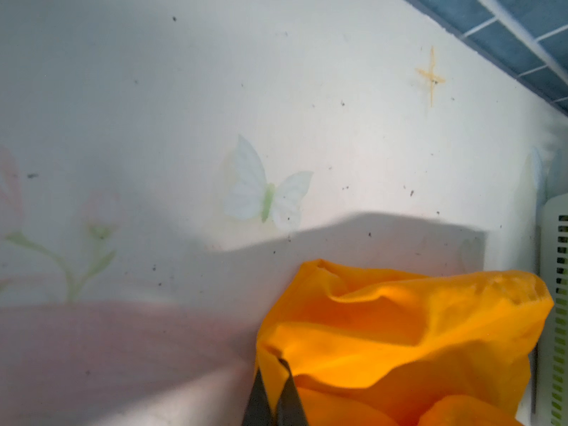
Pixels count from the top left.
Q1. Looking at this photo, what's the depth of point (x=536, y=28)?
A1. 21.8 cm

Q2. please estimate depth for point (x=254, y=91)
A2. 10.7 cm

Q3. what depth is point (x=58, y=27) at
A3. 7.4 cm

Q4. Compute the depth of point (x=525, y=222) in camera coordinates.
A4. 27.3 cm

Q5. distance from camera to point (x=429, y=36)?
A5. 18.2 cm

